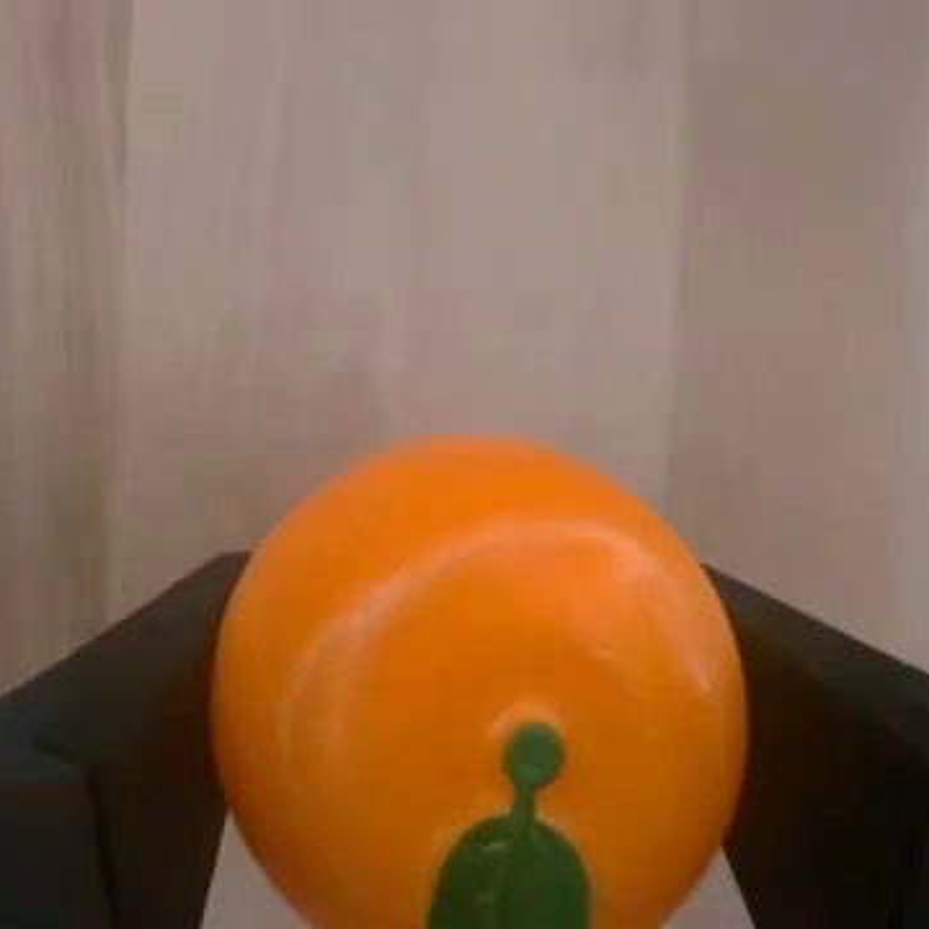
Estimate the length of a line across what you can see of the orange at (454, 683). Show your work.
Real size ≈ 4.7 cm
Endpoints: (215, 683), (741, 683)
Apparent size = 741 - 215 = 526 px
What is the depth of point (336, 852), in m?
0.068
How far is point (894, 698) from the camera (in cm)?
6.7
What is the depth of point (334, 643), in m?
0.068
